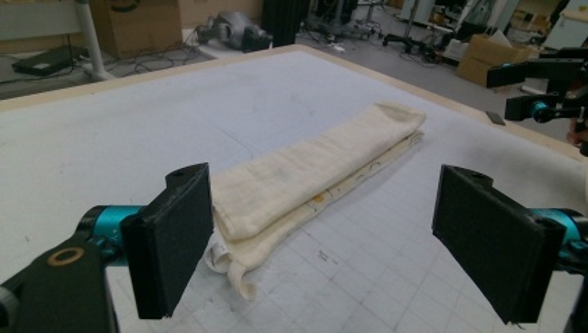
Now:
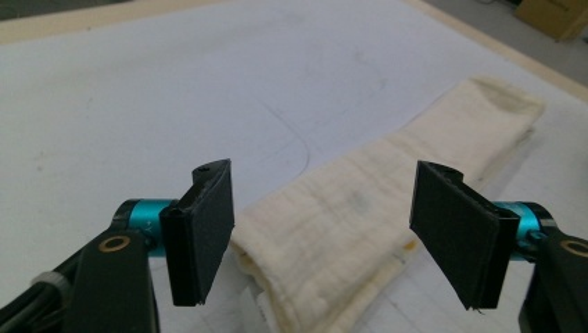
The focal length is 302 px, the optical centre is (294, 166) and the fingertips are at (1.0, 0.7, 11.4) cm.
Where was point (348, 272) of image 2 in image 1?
[271, 209]
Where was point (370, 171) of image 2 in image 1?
[292, 157]
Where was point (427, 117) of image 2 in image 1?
[338, 127]
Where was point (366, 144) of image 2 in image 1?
[291, 144]
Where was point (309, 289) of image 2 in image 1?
[245, 220]
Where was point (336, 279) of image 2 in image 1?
[263, 214]
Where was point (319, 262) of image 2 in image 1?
[252, 206]
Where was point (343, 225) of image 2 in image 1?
[270, 187]
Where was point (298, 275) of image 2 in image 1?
[236, 211]
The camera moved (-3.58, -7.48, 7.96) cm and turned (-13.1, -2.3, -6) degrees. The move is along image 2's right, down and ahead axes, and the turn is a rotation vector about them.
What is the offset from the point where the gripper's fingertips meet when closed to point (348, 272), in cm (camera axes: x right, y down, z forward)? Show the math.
Same point in image 1: (271, 209)
Lens distortion: small
Corrected for the turn = (271, 209) rotated by (13.1, 2.3, 6) degrees = (283, 138)
Shift in y = 138 - 272 = -134 px
Pixels from centre = 138 - 166 = -28 px
Depth = (focal length × move down - pixels from centre × move ahead) / shift = (302 × (-7.48) - (-28) × 7.96) / (-134) = (-2258.96 - (-222.88)) / (-134) = -2036.08 / (-134) = 15.2 cm
Right of the camera = (x - centre x) × depth / focal length = (348 - 294) × 15.2 / 302 = 2.7 cm
Down from the camera = (y - centre y) × depth / focal length = (272 - 166) × 15.2 / 302 = 5.3 cm
From the fingertips = (right, down, depth) - fingertips = (2.7, 5.3, 15.2) - (1.0, 0.7, 11.4) = (1.7, 4.6, 3.8) cm
Would closing now pinch that exact spot? no
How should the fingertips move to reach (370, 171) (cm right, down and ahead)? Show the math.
Same point in image 1: (292, 157)
Lens distortion: small
Corrected for the turn = (292, 157) rotated by (13.1, 2.3, 6) degrees = (309, 87)
Shift in y = 87 - 171 = -84 px
Pixels from centre = 87 - 166 = -79 px
Depth = (focal length × move down - pixels from centre × move ahead) / shift = (302 × (-7.48) - (-79) × 7.96) / (-84) = (-2258.96 - (-628.84)) / (-84) = -1630.12 / (-84) = 19.4 cm
Right of the camera = (x - centre x) × depth / focal length = (370 - 294) × 19.4 / 302 = 4.9 cm
Down from the camera = (y - centre y) × depth / focal length = (171 - 166) × 19.4 / 302 = 0.3 cm
From the fingertips = (right, down, depth) - fingertips = (4.9, 0.3, 19.4) - (1.0, 0.7, 11.4) = (3.9, -0.4, 8.0) cm
Would closing now pinch that exact spot? no
